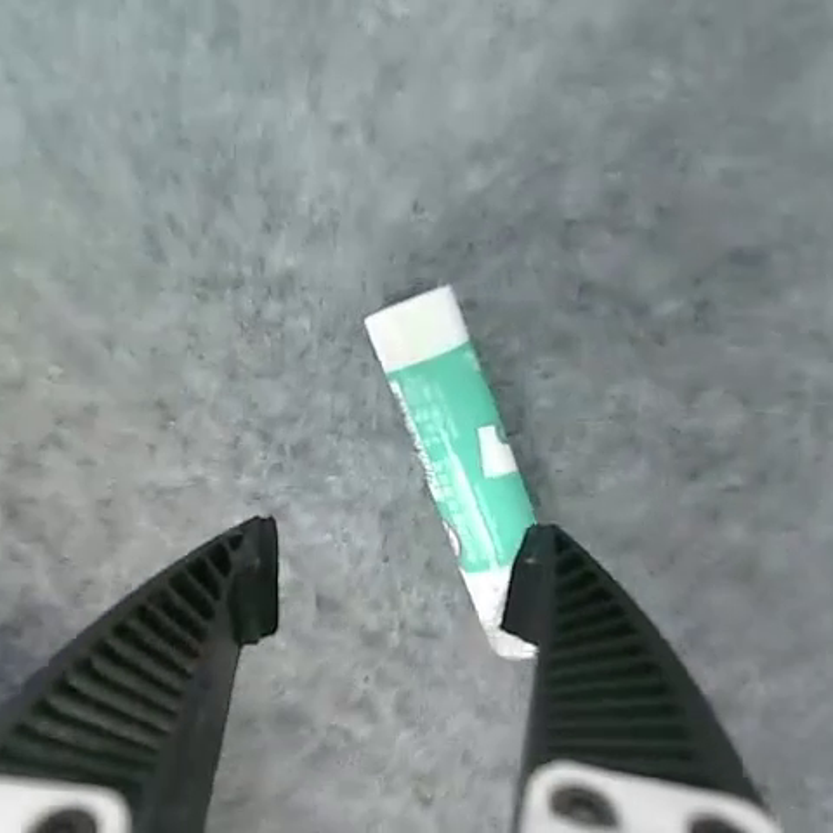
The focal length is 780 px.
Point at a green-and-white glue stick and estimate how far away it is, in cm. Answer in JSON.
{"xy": [420, 337], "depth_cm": 16.4}
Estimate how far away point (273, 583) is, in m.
0.122
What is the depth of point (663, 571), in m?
0.187
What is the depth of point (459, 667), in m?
0.189
